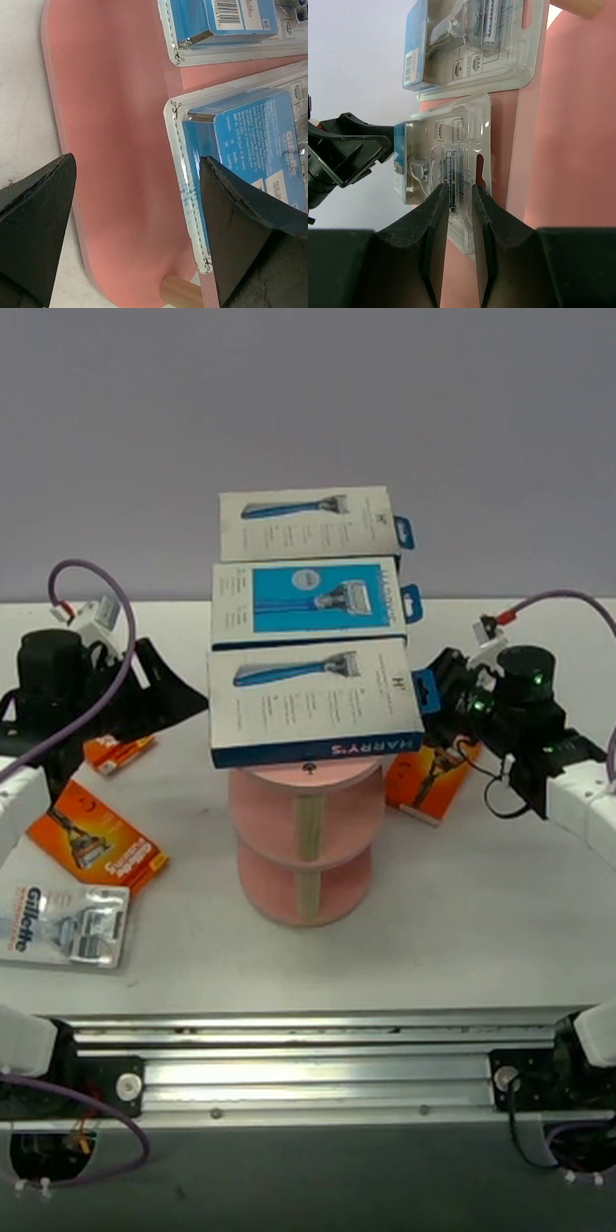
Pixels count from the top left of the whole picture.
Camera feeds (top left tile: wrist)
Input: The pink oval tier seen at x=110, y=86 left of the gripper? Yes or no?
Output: Yes.
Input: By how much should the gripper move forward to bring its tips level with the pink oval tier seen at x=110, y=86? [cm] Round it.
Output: Around 17 cm forward.
